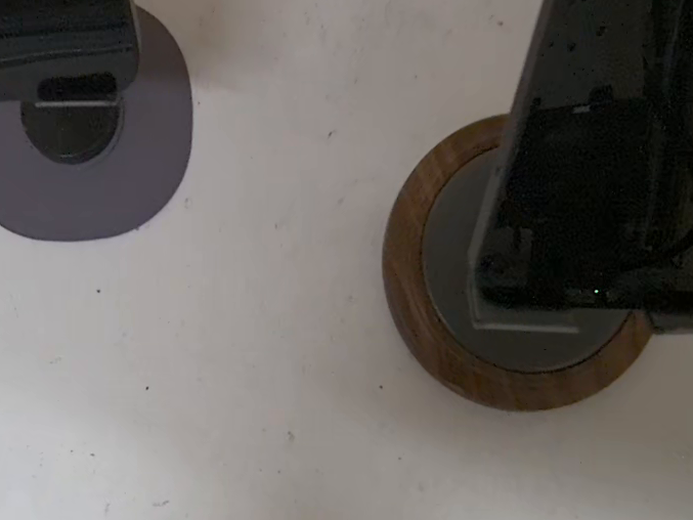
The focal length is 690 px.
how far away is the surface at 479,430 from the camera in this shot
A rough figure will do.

Approx. 23 centimeters

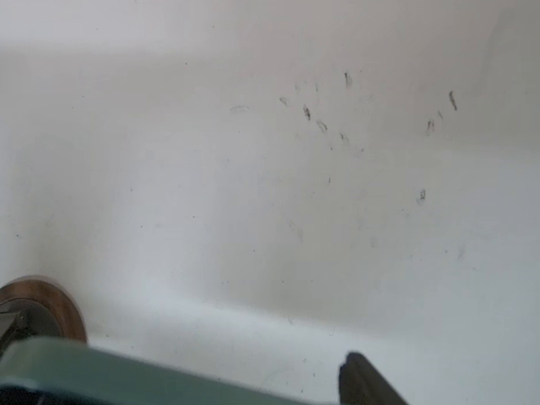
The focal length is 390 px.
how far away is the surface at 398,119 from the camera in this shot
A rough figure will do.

Approx. 29 centimeters

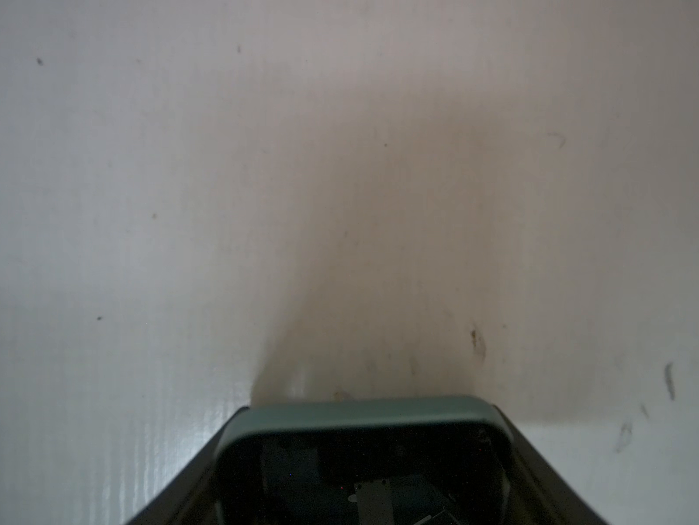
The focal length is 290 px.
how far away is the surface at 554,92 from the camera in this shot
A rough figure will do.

Approx. 9 centimeters

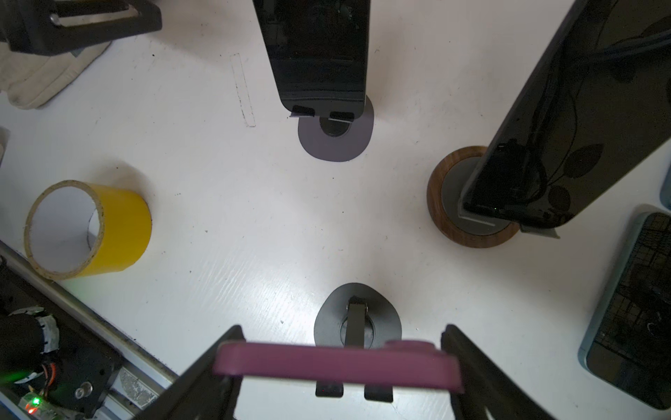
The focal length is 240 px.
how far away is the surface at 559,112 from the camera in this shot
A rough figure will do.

Approx. 11 centimeters

